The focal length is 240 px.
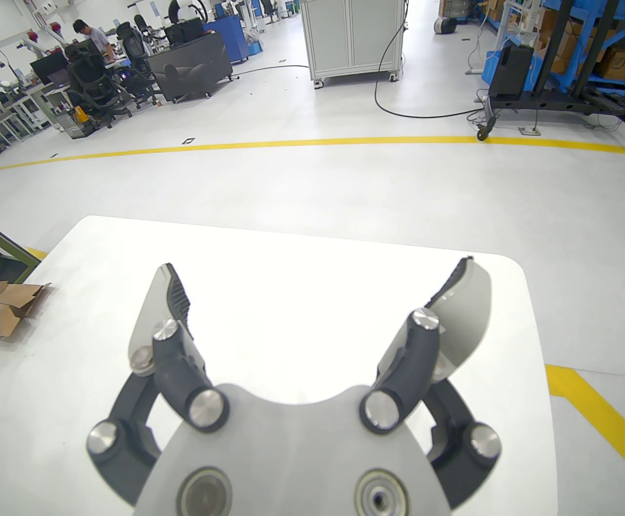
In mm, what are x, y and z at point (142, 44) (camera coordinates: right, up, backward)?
(-2031, 2637, -2743)

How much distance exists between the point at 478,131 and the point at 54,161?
14.647 ft

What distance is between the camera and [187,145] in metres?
2.128

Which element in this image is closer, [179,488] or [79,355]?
[179,488]

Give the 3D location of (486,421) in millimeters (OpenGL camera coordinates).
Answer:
(197, -183, -227)

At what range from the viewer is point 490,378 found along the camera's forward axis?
0.250 m

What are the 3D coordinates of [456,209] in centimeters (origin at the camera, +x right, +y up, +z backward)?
(78.6, 20.6, -114.2)

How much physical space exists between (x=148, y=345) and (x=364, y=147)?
1.786m

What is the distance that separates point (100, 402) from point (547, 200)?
1.791 m

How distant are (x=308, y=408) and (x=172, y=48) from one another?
3799 mm

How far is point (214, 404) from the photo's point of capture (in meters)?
0.057

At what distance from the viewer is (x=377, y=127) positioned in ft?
5.810

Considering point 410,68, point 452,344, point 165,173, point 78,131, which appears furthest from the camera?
point 78,131

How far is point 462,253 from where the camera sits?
349 millimetres

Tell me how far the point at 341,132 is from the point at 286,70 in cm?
210.1

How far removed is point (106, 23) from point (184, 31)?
3425 mm

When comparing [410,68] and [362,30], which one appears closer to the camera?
[362,30]

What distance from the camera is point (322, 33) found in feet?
6.619

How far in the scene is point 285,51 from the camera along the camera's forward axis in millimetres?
3752

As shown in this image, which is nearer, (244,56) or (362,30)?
(362,30)

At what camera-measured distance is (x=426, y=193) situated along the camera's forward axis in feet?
4.085

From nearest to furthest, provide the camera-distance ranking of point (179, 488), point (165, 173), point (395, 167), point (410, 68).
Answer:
point (179, 488), point (395, 167), point (165, 173), point (410, 68)

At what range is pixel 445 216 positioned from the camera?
1130mm
